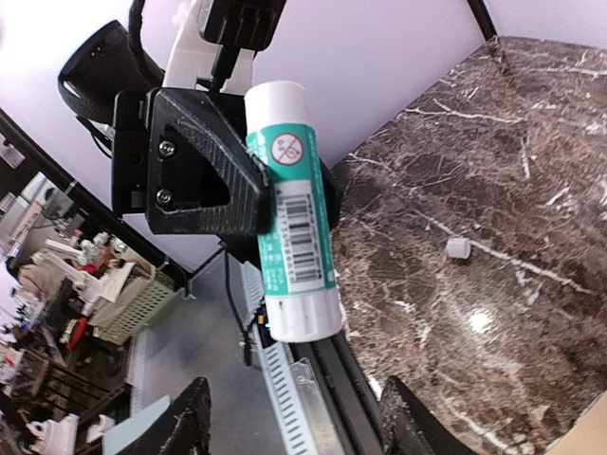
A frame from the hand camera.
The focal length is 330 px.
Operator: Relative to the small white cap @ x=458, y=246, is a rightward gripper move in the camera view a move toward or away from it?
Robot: Toward.
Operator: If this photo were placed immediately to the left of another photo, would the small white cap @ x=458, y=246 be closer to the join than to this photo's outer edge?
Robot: Yes.
